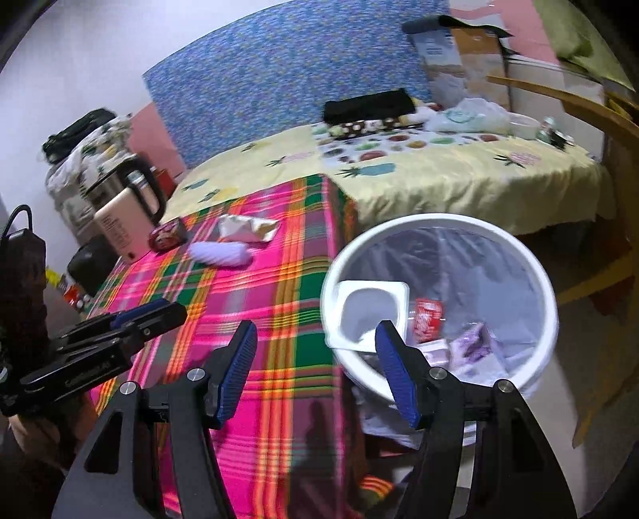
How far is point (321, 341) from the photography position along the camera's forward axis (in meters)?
0.210

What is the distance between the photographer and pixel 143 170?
0.413 metres

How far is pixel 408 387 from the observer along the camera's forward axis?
7.0 cm

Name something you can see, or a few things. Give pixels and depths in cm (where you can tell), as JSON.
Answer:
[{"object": "bin", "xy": [549, 304]}, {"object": "red can", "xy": [427, 319], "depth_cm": 24.6}, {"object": "white tray", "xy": [372, 310], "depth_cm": 20.1}]

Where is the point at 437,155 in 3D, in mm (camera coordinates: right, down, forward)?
(370, -328, 612)

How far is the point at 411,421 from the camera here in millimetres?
61

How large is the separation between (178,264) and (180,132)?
1353mm

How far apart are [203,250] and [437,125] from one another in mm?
945

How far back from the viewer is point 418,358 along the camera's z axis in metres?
0.082

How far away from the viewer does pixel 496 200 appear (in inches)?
18.54

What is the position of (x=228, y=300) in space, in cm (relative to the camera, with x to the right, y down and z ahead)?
(-10.3, 4.3, 28.5)

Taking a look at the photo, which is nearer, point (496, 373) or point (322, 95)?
point (496, 373)

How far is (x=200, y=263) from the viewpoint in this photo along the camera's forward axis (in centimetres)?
36.9

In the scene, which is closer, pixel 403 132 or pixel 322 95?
pixel 403 132

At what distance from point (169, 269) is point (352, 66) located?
4.416ft

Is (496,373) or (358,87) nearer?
(496,373)

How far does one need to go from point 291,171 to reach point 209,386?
799 mm

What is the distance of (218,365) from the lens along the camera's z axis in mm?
80
